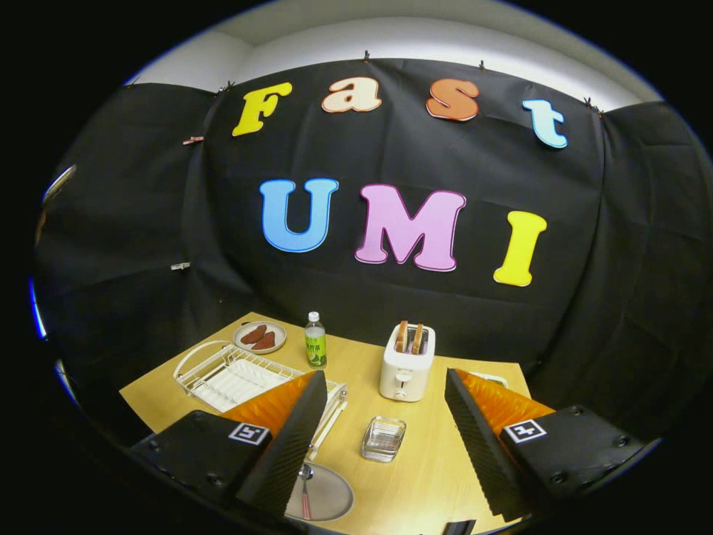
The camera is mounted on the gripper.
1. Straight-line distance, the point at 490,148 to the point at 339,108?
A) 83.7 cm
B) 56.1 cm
B) 56.1 cm
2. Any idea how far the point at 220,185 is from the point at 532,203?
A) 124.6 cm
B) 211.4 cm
A) 124.6 cm
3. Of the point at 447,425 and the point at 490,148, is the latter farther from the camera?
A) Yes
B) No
A) Yes
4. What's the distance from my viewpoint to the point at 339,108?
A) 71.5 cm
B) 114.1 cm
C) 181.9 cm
A) 71.5 cm
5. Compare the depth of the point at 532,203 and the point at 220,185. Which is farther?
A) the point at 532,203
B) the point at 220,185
B) the point at 220,185
